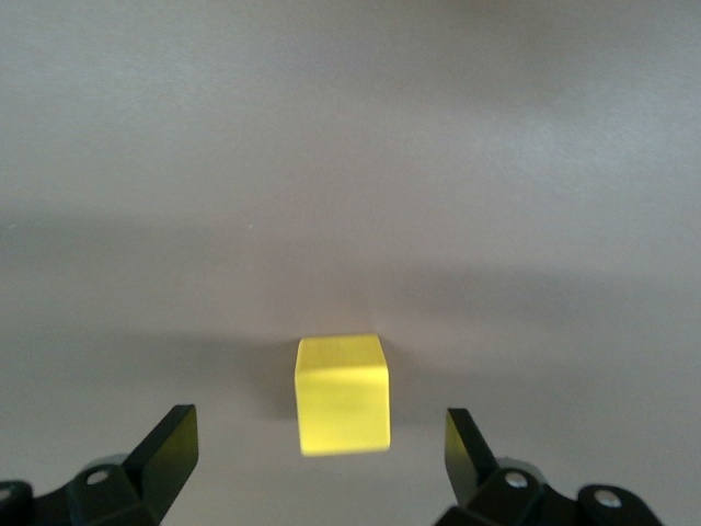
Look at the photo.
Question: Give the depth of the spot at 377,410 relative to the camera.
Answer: 23.3 centimetres

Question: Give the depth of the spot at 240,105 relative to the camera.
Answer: 23.5 centimetres

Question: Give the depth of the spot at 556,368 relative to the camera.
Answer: 28.1 centimetres

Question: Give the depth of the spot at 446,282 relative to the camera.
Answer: 26.4 centimetres

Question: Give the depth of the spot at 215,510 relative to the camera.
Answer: 29.1 centimetres

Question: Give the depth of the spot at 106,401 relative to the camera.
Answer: 26.9 centimetres

